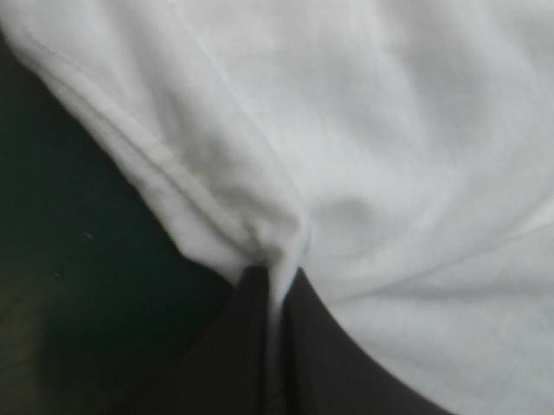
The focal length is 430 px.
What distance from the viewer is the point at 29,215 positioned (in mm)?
113

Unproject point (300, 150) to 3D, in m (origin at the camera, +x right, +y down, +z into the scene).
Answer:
(0.008, -0.011, 0.123)

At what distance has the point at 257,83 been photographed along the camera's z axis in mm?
124

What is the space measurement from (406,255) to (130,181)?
3.16 inches

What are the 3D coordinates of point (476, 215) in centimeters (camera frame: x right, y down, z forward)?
(6.2, 0.9, 13.1)

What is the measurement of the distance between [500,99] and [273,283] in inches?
3.61

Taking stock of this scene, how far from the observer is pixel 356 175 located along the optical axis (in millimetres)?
124

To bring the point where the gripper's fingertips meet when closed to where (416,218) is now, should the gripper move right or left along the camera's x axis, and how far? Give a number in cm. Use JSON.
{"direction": "right", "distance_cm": 4.1}

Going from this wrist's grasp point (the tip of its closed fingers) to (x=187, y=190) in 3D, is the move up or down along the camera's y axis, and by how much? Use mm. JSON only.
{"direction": "up", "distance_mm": 30}

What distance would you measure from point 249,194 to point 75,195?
0.046 meters

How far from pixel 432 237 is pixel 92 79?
104 millimetres

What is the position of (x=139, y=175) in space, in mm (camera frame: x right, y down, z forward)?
(-35, -3, 113)

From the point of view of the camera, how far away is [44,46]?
0.109 meters

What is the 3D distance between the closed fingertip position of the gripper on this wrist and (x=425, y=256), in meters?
0.045

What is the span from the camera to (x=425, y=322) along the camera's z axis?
12.5 centimetres

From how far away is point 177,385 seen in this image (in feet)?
0.216

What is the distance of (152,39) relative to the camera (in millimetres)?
114

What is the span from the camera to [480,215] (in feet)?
0.430

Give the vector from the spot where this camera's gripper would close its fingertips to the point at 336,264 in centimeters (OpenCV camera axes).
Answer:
(1.6, -0.9, 0.1)

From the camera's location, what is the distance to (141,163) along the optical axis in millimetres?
113
